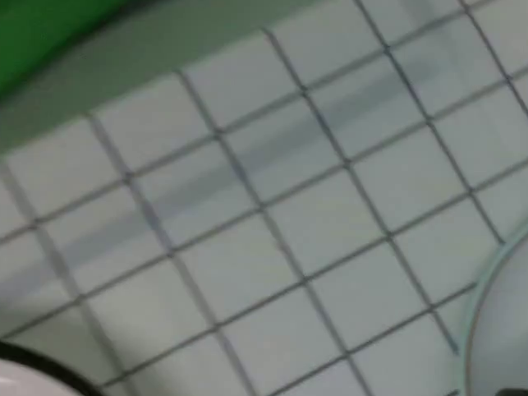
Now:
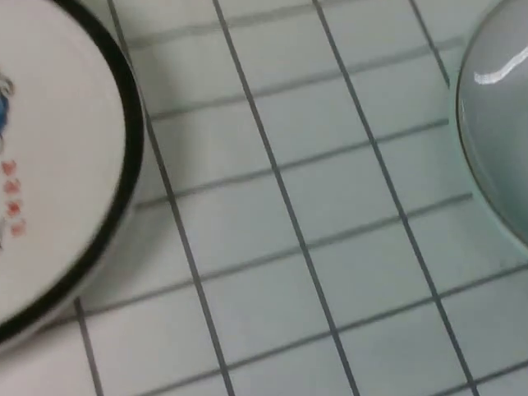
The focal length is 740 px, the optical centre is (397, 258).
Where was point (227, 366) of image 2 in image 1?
out of view
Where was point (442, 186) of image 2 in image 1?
out of view
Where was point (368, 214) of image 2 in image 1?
out of view
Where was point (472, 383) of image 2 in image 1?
out of view
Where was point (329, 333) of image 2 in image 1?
out of view
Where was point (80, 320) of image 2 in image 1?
out of view
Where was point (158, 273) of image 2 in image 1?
out of view
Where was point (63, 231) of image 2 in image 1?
out of view
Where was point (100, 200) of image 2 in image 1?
out of view
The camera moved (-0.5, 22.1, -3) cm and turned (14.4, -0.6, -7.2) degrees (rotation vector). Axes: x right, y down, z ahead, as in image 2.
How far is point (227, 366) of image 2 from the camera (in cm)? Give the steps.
In image 1: out of view, so can't triangulate
Estimated depth ≈ 30.2 cm
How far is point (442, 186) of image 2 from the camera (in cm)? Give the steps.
In image 1: out of view, so can't triangulate
Estimated depth ≈ 34.6 cm
